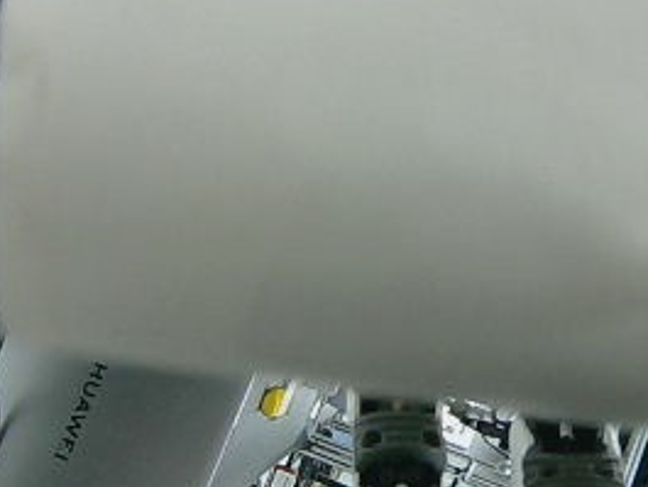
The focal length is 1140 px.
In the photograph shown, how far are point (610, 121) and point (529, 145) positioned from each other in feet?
0.042

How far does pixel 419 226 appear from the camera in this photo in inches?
6.92

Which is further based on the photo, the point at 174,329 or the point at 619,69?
the point at 174,329

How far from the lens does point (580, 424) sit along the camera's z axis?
17.5 cm

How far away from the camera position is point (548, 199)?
166mm

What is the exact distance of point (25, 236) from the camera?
19.8cm

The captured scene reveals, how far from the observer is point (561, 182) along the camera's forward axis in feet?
0.541

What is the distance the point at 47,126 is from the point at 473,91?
0.234 ft

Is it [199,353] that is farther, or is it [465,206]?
[199,353]

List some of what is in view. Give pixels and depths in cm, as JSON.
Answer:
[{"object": "white spouted cup", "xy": [414, 174], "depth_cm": 17.6}]

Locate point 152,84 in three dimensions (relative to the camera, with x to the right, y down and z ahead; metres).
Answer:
(-0.028, -0.026, 0.192)

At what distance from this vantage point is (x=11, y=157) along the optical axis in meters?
0.196

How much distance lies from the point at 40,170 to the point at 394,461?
7.6 cm

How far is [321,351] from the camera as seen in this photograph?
19.5 cm

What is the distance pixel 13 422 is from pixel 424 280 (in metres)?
0.651

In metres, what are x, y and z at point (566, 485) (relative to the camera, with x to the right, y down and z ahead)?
(0.036, 0.037, 0.169)

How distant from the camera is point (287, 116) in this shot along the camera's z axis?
182 millimetres

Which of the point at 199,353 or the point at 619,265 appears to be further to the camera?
the point at 199,353
